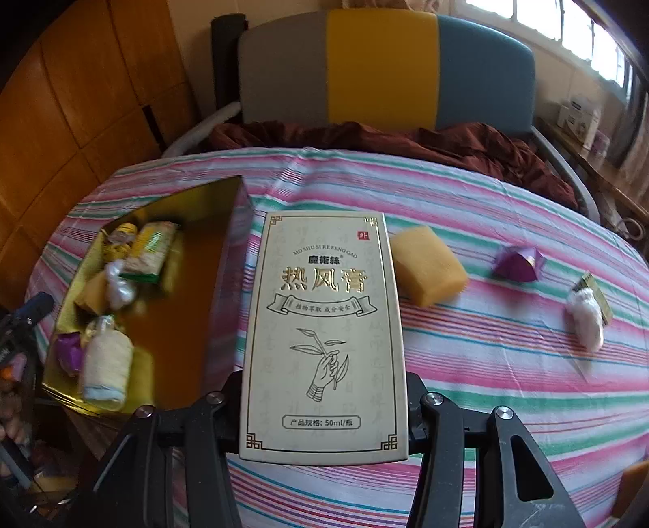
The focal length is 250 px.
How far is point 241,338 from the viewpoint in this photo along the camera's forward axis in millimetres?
204

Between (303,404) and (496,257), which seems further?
(496,257)

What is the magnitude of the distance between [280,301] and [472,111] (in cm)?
90.8

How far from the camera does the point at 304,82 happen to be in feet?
2.204

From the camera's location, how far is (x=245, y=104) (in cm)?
78.5

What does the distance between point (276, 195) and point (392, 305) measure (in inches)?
11.04

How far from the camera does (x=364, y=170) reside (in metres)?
0.333

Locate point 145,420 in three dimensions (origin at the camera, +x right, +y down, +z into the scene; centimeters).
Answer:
(-5.8, 4.5, 5.7)

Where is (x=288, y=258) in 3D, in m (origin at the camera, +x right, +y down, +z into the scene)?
(-0.013, -0.009, 0.090)

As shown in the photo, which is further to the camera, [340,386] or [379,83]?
[379,83]

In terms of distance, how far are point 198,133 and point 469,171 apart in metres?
0.788

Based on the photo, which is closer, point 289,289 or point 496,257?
point 289,289

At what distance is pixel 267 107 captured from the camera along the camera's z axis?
779 millimetres

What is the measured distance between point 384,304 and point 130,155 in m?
1.283

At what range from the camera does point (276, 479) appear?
139 mm

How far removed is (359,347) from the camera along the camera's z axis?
0.076 metres

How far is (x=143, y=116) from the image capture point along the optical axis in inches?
29.42

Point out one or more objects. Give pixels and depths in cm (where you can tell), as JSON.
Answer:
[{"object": "purple packet", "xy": [517, 264], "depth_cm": 19.8}, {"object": "white tuft", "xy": [584, 321]}, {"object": "gold tin", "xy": [227, 284], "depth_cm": 19.1}, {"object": "cream box", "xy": [325, 337], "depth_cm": 7.8}, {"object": "striped table", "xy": [487, 358], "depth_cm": 17.8}]
